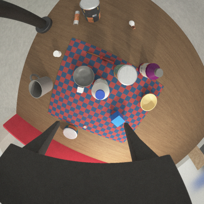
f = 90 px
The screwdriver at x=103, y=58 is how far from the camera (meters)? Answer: roughly 0.35 meters
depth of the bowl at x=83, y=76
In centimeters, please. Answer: roughly 39 centimeters
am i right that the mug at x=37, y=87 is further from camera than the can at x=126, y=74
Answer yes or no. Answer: yes
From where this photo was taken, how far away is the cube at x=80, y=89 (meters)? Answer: roughly 0.40 meters
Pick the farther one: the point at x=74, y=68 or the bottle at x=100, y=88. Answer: the point at x=74, y=68
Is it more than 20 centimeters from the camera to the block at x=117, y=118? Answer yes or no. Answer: yes
